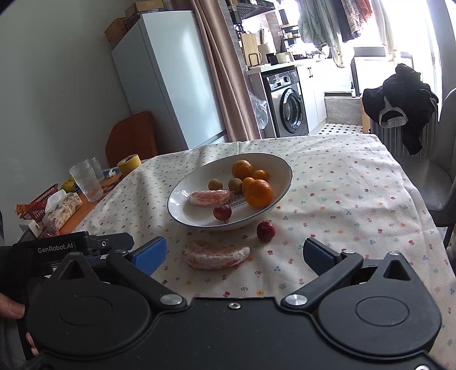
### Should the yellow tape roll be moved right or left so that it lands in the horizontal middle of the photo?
Right

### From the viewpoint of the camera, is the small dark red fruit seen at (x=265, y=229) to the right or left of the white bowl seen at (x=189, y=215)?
Right

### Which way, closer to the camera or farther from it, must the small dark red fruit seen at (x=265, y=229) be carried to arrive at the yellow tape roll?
Farther

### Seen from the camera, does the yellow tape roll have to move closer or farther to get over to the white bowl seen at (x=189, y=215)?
Closer

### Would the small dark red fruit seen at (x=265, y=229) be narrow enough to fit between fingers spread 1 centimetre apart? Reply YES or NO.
NO

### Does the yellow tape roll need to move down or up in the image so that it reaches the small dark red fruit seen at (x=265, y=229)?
Down

